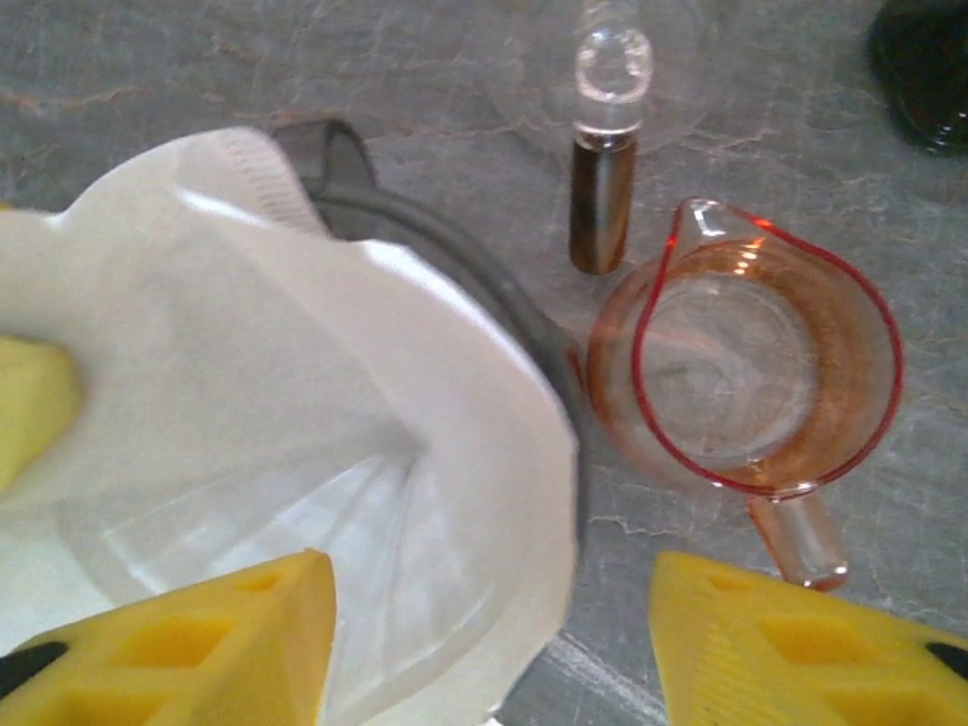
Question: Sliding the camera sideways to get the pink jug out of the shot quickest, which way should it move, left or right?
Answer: left

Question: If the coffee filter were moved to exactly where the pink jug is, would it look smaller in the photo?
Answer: yes

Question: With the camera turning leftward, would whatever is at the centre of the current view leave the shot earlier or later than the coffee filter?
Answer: earlier

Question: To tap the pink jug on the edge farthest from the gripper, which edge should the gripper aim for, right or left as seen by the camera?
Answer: right

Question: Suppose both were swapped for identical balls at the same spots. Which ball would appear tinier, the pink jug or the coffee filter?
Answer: the pink jug

